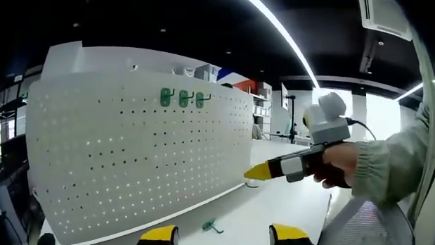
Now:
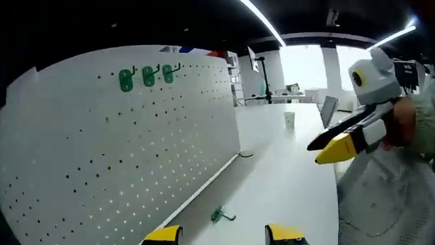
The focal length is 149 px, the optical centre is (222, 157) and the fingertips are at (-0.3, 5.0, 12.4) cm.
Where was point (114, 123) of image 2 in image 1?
[147, 128]
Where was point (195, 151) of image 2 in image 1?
[206, 169]
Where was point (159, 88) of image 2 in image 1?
[190, 110]
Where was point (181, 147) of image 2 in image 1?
[196, 163]
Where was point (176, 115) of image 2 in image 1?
[199, 136]
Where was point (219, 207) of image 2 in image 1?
[213, 220]
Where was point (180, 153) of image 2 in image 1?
[193, 168]
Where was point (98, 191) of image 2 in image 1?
[111, 176]
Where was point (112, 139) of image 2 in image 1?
[143, 139]
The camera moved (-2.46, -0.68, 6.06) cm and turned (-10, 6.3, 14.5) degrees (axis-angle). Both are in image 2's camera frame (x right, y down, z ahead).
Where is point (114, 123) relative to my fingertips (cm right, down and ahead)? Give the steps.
In image 1: (147, 128)
Lens distortion: too large to triangulate
Depth ≈ 19.8 cm
Right of the camera ≈ -18.2 cm
Down from the camera ≈ -5.7 cm
From the fingertips = (right, down, depth) − fingertips = (-18.2, -5.7, 19.8) − (-0.3, 5.0, 12.4) = (-17.9, -10.7, 7.4) cm
Would the fingertips close on that exact spot? no
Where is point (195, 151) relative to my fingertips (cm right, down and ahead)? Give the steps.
In image 1: (206, 169)
Lens distortion: small
With the camera's turn undone = (206, 169) rotated by (10, -6.3, -14.5) degrees = (190, 149)
Parallax in x = 190 − 195 = -5 px, too small to triangulate
Depth ≈ 37.5 cm
Right of the camera ≈ -7.1 cm
Down from the camera ≈ -1.6 cm
From the fingertips = (right, down, depth) − fingertips = (-7.1, -1.6, 37.5) − (-0.3, 5.0, 12.4) = (-6.8, -6.6, 25.1) cm
Would the fingertips close on that exact spot? no
